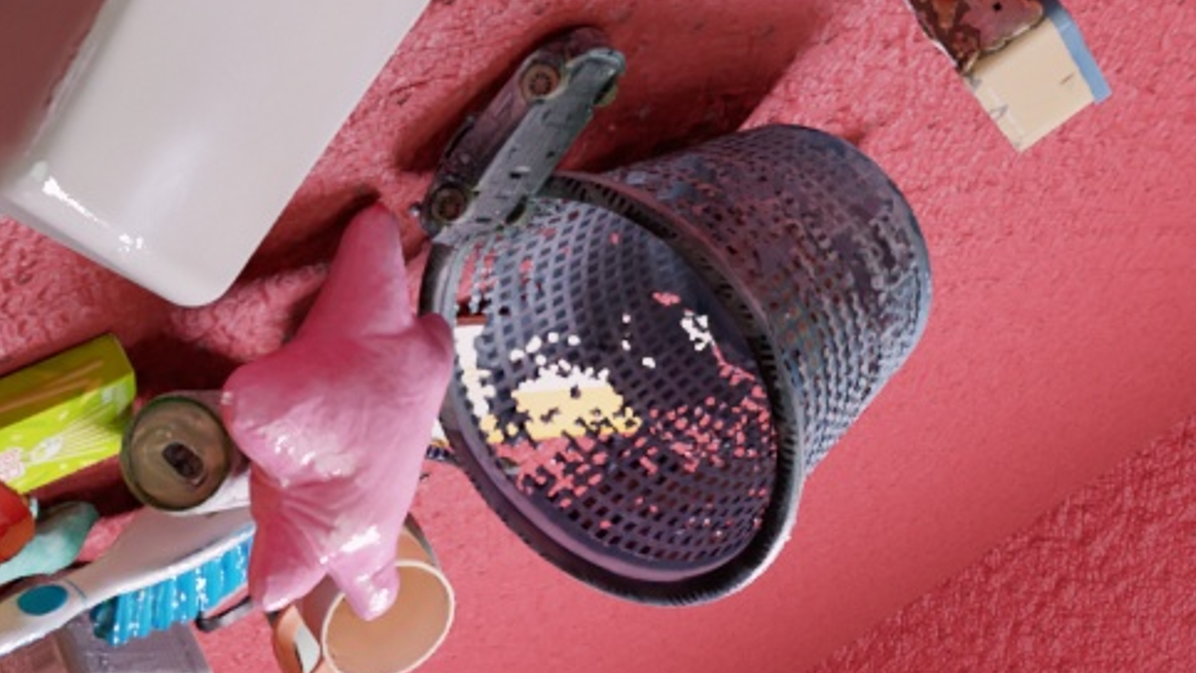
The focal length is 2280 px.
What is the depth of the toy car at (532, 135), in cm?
101.8
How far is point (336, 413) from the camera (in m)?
1.010
